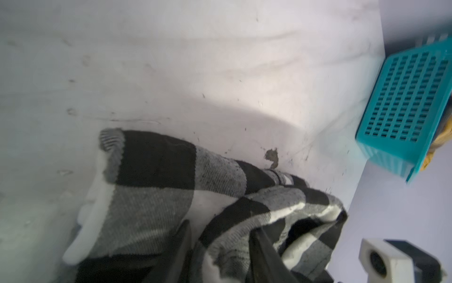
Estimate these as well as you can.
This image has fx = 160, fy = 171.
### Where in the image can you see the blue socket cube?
I'd need a view that shows the blue socket cube, and this one doesn't.

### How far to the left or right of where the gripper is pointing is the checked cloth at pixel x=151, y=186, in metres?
Looks like 0.031 m left.

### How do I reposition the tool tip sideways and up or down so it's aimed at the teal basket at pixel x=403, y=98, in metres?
Slide 0.362 m right and 0.016 m up.

